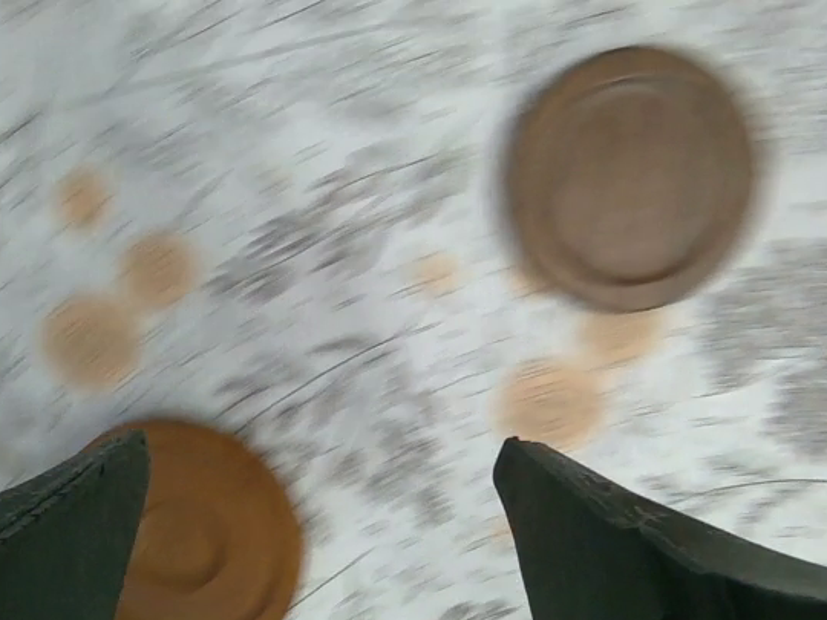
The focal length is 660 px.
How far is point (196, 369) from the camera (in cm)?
26.1
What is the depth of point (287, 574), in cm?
27.0
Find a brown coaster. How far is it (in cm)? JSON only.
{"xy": [631, 159], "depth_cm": 23.0}
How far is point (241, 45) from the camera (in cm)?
23.3
